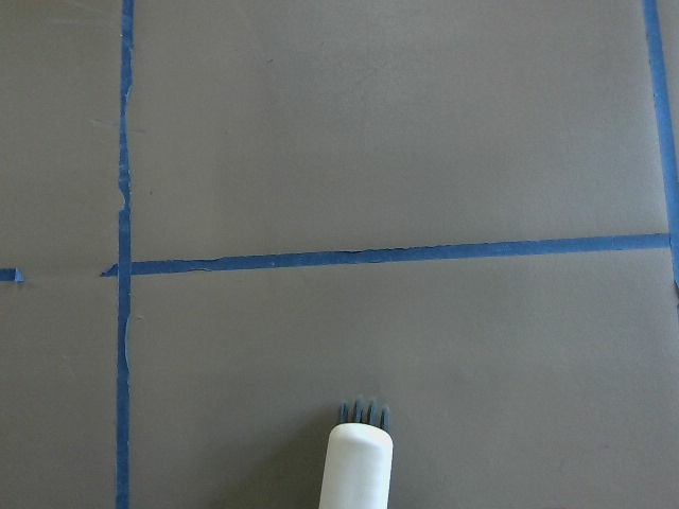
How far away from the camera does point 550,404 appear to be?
339 millimetres

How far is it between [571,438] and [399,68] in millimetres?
293

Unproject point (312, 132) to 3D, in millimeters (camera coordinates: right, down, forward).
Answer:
(-22, -92, 372)

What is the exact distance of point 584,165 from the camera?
35.3 centimetres

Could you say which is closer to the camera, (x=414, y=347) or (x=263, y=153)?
(x=414, y=347)

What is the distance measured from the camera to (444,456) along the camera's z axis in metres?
0.341

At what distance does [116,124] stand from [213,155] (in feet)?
0.274

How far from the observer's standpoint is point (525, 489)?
13.19 inches

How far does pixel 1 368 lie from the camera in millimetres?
372

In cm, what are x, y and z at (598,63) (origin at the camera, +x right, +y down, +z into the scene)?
(19.0, -14.0, 36.0)

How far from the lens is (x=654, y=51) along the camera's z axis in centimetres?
35.7

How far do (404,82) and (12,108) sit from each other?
12.36 inches

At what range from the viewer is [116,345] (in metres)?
0.367

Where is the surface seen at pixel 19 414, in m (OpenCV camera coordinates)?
(-0.242, 0.122, 0.368)

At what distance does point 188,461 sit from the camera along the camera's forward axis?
1.164 feet

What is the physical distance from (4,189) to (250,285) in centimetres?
21.4

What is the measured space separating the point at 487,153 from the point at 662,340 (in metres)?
0.178

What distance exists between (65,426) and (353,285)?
0.785 feet

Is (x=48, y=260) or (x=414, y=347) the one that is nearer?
(x=414, y=347)

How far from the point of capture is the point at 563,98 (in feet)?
1.179

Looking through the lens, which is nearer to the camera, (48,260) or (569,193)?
(569,193)
